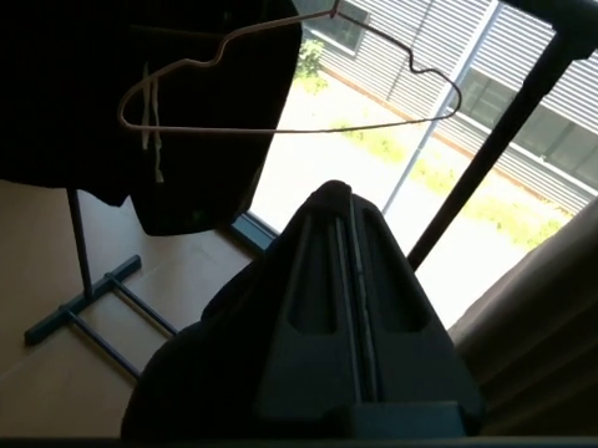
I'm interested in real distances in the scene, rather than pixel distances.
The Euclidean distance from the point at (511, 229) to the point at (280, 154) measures 756 mm.
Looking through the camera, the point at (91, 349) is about 1184 mm away.
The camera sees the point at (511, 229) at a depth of 1070 mm.
